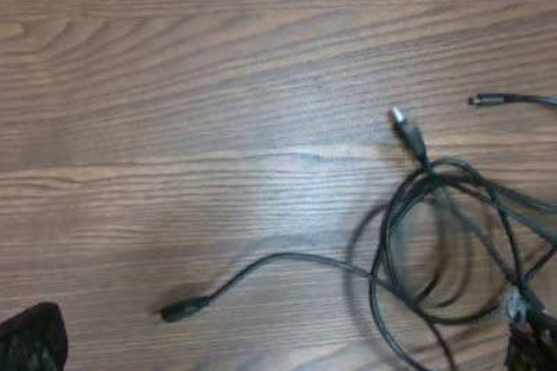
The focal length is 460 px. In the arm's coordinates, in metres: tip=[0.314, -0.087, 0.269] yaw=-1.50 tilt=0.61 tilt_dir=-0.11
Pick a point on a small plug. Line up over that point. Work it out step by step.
Small plug: pixel (185, 308)
Going straight down, the gripper lands at: (247, 258)
Gap right in the picture: about -0.048 m
Gap up in the picture: about -0.039 m
Picture right, in the arm's axes = (cos(yaw), sin(yaw)) = (cos(-1.50), sin(-1.50)) = (0.071, -0.997)
Picture up, in the arm's axes = (-sin(yaw), cos(yaw)) = (0.997, 0.071)
Move = gap right * picture right + gap up * picture up = -0.048 * (0.071, -0.997) + (-0.039) * (0.997, 0.071) = (-0.042, 0.045) m
Target = tip + move = (0.314, -0.087) + (-0.042, 0.045) = (0.272, -0.042) m
Distance to move = sqrt((-0.042)^2 + 0.045^2) = 0.062 m
Already lined up (within 0.02 m)? 0.062 >= 0.02, so no
